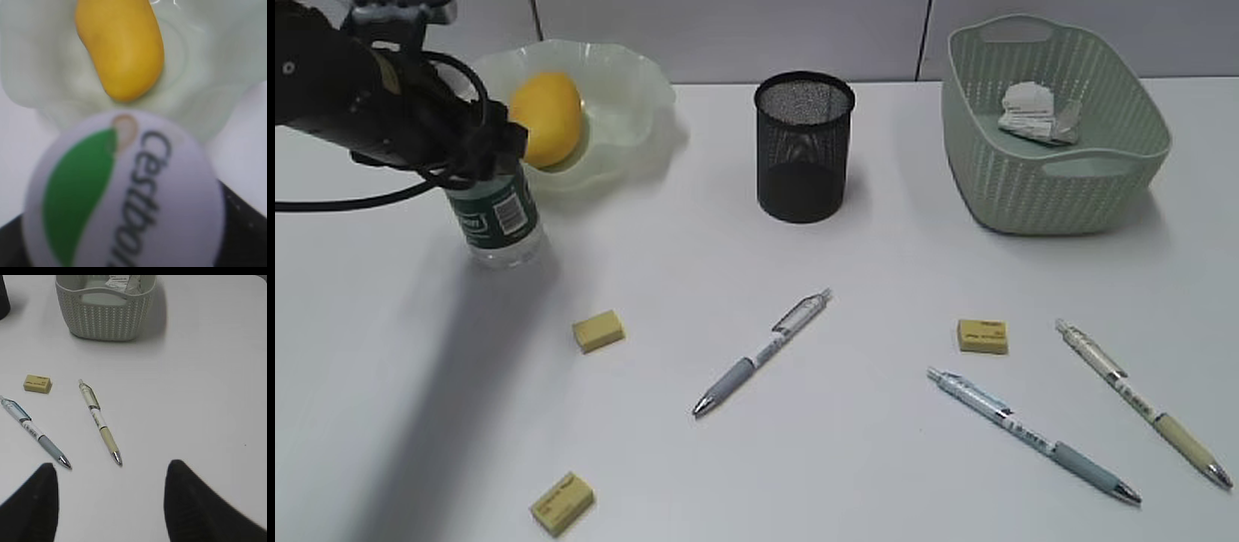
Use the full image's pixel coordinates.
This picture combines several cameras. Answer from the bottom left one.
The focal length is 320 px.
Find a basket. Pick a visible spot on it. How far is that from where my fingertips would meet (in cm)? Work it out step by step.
Where the fingertips would meet: at (113, 487), depth ≈ 12.1 cm
Basket: at (102, 317), depth ≈ 46.8 cm
Forward = object depth - fingertip depth = 46.8 - 12.1 = 34.7 cm
Right of the fingertips ≈ -1.9 cm
Down from the fingertips ≈ -17.4 cm
Straight-line distance = √(forward² + right² + down²) = √(34.7² + (-1.9)² + (-17.4)²) = 38.9 cm
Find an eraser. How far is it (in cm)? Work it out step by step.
Pixel: (37, 384)
Opposite edges: (24, 382), (51, 386)
Span in pixels = √((51 - 24)² + (386 - 382)²) = 27 px
Actual span ≈ 3.6 cm
Depth = focal length × actual span / span in pixels = 320 × 3.6 / 27 = 42.7 cm
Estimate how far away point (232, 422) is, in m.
0.43
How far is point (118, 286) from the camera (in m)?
0.58
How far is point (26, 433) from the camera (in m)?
0.40
